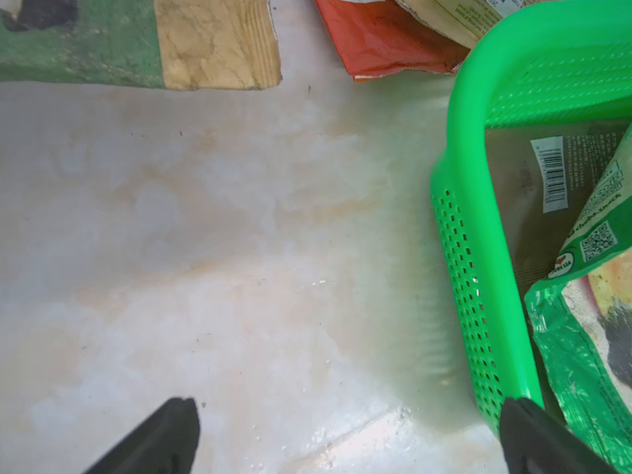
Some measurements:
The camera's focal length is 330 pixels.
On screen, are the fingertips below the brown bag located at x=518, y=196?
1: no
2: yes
2
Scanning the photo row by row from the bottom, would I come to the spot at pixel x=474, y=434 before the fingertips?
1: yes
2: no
1
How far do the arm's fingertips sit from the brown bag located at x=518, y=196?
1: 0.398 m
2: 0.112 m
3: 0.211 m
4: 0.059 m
3
